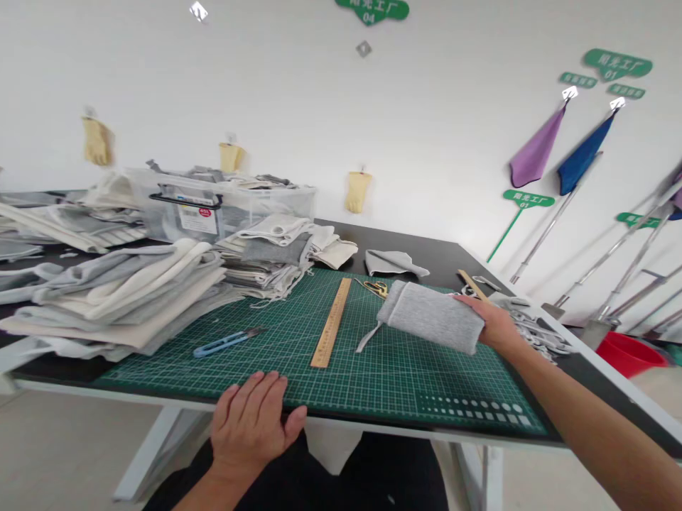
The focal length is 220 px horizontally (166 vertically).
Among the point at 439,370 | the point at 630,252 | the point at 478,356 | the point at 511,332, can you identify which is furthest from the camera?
the point at 630,252

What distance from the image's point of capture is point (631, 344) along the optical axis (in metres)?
1.158

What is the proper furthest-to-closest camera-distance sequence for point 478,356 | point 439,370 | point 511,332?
point 478,356 → point 439,370 → point 511,332

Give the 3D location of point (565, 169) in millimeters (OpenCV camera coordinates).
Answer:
(1226, -629, 994)

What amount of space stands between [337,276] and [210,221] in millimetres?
431

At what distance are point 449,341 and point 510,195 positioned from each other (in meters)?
1.388

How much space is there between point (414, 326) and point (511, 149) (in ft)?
4.726

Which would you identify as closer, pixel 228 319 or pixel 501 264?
pixel 228 319

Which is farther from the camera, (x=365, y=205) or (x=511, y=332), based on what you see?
(x=365, y=205)

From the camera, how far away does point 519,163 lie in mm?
1039

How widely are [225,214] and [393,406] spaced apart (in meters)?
0.726

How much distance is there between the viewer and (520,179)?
3.509 ft

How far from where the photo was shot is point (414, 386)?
335 mm

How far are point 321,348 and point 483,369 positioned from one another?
0.307 m

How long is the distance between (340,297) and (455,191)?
49.10 inches

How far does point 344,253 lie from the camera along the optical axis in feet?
2.594

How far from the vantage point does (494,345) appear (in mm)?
296

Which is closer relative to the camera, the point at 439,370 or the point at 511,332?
the point at 511,332

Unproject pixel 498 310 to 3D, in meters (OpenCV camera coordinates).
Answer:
(0.236, 0.110, 0.293)

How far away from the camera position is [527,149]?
1.000 metres

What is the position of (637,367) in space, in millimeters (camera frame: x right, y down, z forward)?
(2080, 1053, 1197)

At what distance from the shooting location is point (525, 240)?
1.274 m

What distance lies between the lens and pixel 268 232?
502mm
